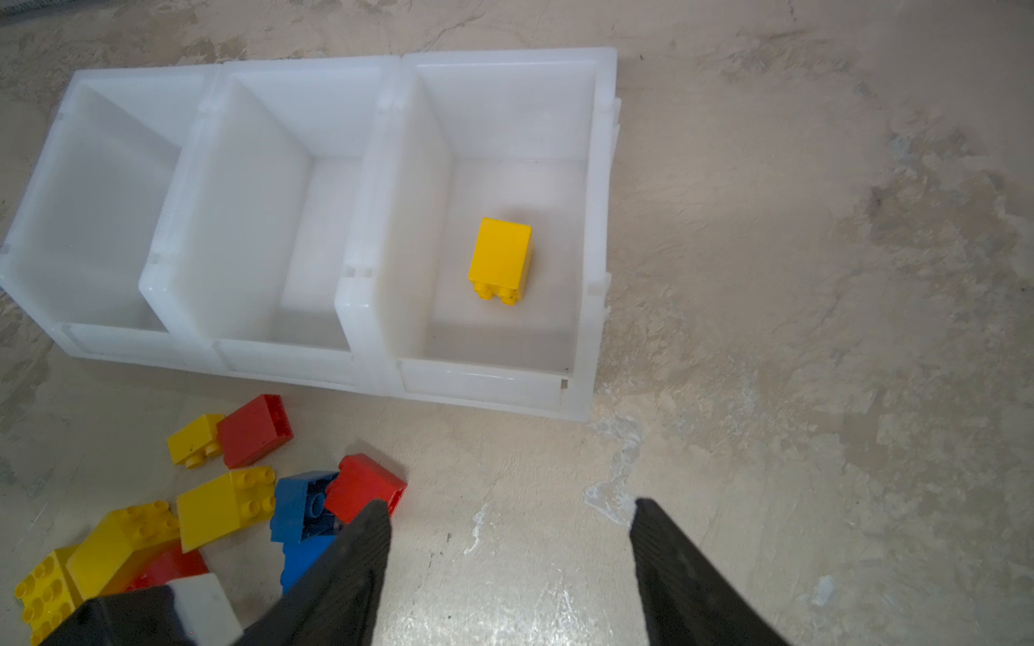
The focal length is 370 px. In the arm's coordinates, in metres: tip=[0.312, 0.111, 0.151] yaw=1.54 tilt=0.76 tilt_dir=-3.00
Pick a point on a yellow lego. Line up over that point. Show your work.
Yellow lego: at (504, 247)
Where the gripper would land: (543, 469)
Offset right in the image: about -0.018 m
Offset up in the image: about 0.122 m
Image right, in the arm's axes = (cos(yaw), sin(yaw)) = (cos(1.54), sin(1.54)) = (0.031, 1.000)
Image up, in the arm's axes = (-sin(yaw), cos(yaw)) = (-1.000, 0.031)
Move = offset right * image right + offset up * image up = -0.018 * (0.031, 1.000) + 0.122 * (-1.000, 0.031) = (-0.123, -0.014) m
Goal = tip + move = (0.312, 0.111) + (-0.123, -0.014) = (0.189, 0.097) m
Distance to move = sqrt((-0.123)^2 + (-0.014)^2) = 0.124 m
Lined up to begin with (within 0.02 m)? 0.124 >= 0.02, so no
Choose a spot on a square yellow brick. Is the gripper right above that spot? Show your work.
Square yellow brick: at (134, 532)
Where the gripper would land: (543, 469)
Offset right in the image: about -0.253 m
Offset up in the image: about -0.035 m
Image right, in the arm's axes = (cos(yaw), sin(yaw)) = (cos(1.54), sin(1.54)) = (0.031, 1.000)
Image up, in the arm's axes = (-sin(yaw), cos(yaw)) = (-1.000, 0.031)
Move = offset right * image right + offset up * image up = -0.253 * (0.031, 1.000) + (-0.035) * (-1.000, 0.031) = (0.027, -0.254) m
Goal = tip + move = (0.312, 0.111) + (0.027, -0.254) = (0.339, -0.143) m
Distance to move = sqrt(0.027^2 + (-0.254)^2) = 0.255 m
Lined up (within 0.02 m)? 0.255 >= 0.02, so no
